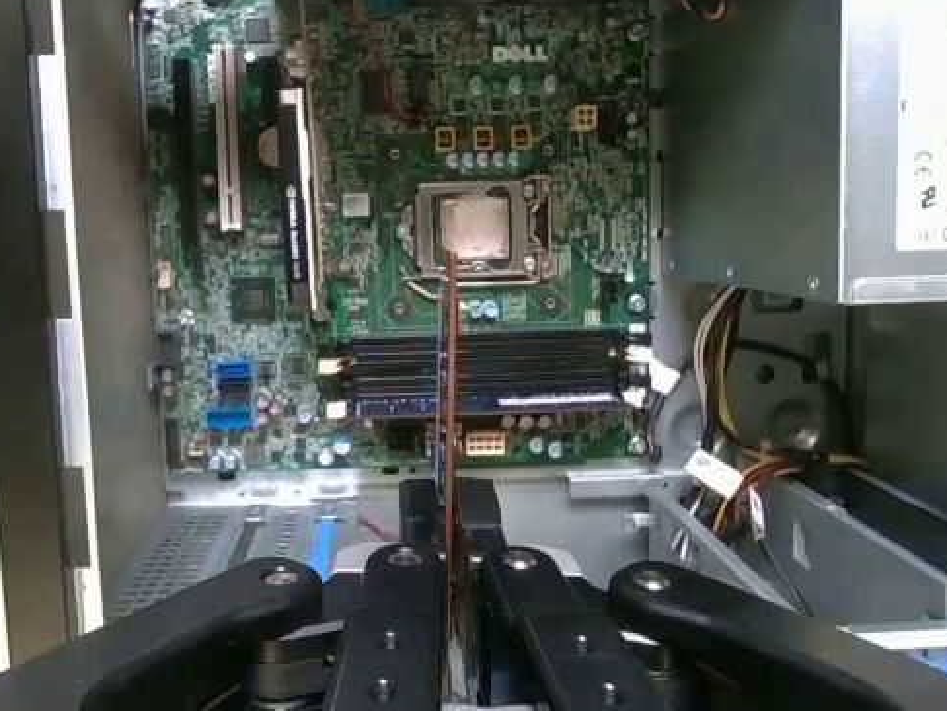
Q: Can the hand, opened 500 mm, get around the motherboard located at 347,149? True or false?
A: True
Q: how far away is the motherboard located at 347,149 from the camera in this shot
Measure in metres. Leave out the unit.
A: 0.375
